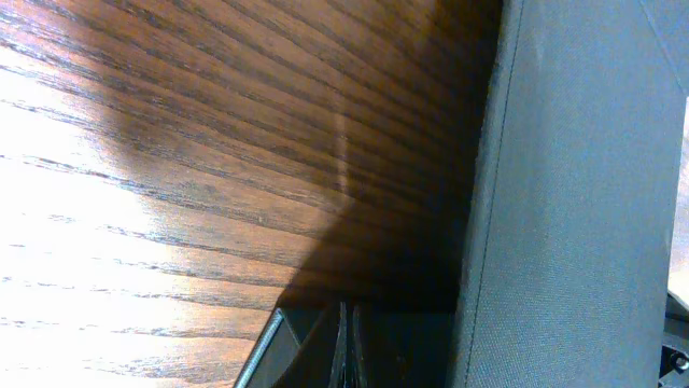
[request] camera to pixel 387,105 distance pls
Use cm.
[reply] 11.2
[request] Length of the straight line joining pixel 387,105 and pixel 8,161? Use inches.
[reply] 3.7
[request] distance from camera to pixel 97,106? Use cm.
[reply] 7.5
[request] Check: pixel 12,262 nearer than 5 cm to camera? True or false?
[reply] false
